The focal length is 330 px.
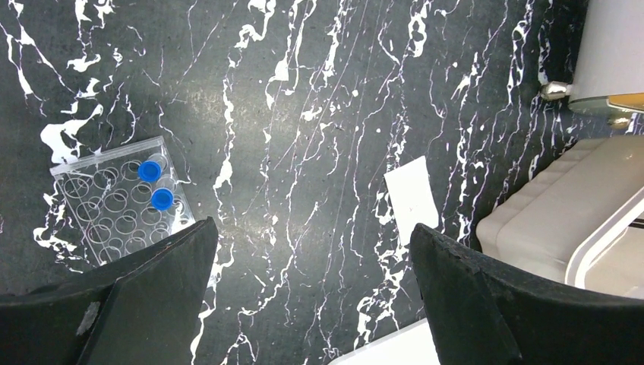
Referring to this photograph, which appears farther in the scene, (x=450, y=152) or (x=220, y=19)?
(x=450, y=152)

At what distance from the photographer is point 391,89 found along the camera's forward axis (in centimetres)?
35.4

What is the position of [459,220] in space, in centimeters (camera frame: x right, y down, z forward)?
(18.9, 4.6, 43.3)

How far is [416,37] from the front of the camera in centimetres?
35.3

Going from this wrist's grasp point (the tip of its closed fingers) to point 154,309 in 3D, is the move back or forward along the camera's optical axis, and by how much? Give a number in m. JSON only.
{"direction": "back", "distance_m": 0.057}

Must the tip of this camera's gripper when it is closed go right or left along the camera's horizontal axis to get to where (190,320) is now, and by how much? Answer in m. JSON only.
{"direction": "left", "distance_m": 0.043}

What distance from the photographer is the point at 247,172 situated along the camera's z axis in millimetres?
312

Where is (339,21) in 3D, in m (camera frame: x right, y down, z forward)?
(0.023, -0.159, 0.317)

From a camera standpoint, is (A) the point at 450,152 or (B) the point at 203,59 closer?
(B) the point at 203,59

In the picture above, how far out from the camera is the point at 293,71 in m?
0.309

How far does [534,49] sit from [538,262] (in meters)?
0.275

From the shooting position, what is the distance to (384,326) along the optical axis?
1.379ft

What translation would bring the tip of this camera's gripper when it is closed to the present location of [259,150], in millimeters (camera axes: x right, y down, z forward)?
(-52, -51, 163)

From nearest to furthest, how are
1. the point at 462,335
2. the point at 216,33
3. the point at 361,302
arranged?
the point at 462,335
the point at 216,33
the point at 361,302

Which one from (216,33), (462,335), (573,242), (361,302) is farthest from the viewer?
(361,302)

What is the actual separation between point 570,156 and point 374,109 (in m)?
0.326

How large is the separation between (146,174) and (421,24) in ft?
1.025

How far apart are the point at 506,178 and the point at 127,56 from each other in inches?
18.31

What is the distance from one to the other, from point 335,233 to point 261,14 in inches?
8.94

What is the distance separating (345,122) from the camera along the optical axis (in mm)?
341

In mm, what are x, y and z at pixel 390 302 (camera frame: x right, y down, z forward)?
(95, 148, 416)

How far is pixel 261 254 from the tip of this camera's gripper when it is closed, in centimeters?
20.0

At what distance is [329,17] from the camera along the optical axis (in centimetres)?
31.2

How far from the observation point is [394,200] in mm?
383

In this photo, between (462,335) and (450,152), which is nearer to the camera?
(462,335)

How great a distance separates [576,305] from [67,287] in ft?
0.338

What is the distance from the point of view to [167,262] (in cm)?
10.0
